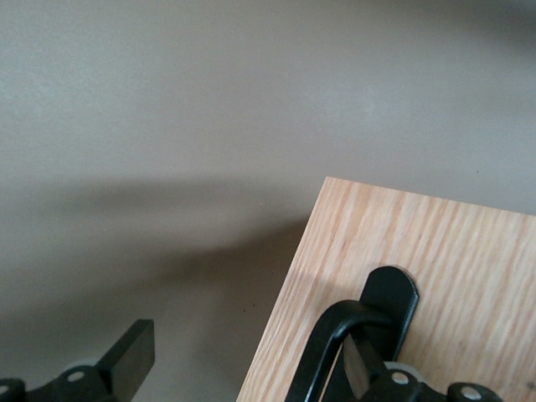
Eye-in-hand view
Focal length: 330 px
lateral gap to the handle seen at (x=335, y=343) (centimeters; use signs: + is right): 4
